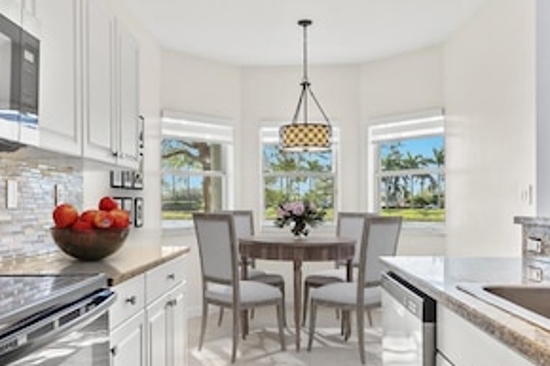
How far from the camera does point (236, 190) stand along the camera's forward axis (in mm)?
5487

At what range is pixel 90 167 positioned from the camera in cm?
293

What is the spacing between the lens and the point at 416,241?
509 cm

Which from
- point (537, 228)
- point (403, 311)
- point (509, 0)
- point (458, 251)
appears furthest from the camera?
point (458, 251)

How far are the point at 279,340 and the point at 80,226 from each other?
2.37 meters

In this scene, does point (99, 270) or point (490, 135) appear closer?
point (99, 270)

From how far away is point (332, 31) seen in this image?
4505mm

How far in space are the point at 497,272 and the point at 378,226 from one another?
184cm

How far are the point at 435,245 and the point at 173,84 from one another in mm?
2867

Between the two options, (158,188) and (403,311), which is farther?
(158,188)

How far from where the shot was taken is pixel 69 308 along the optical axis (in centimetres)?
141

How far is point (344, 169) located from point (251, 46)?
1547 mm

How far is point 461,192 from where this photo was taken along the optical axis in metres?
4.44

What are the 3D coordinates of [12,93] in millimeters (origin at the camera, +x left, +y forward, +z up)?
(807, 1682, 271)

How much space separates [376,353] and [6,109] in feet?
9.97

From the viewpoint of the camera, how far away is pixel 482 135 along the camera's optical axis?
13.1 ft

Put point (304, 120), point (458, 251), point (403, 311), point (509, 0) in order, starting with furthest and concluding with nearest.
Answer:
point (304, 120) > point (458, 251) > point (509, 0) > point (403, 311)

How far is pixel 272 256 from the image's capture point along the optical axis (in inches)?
156

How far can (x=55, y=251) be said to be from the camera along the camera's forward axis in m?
2.62

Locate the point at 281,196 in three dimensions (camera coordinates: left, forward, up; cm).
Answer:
(-7, 560, -15)

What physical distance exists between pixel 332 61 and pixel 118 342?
13.4 ft

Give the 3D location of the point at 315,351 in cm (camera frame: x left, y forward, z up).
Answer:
(-30, 389, -124)

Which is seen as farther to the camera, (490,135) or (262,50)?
(262,50)
